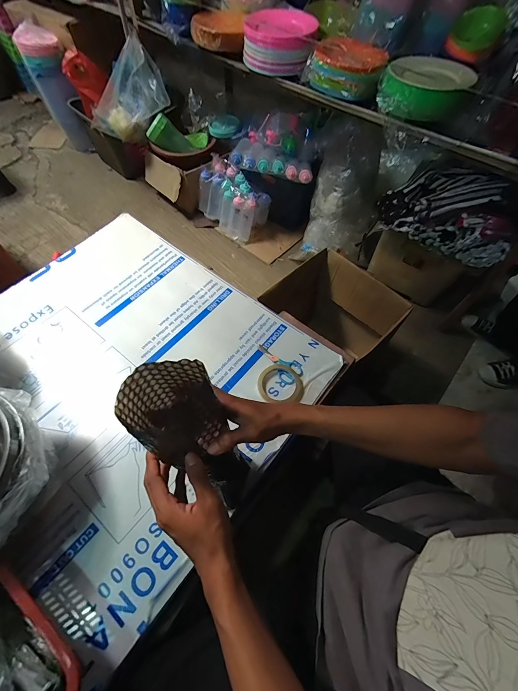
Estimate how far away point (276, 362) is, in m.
0.72
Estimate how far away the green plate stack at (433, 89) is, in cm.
86.8
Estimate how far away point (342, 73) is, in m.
0.89
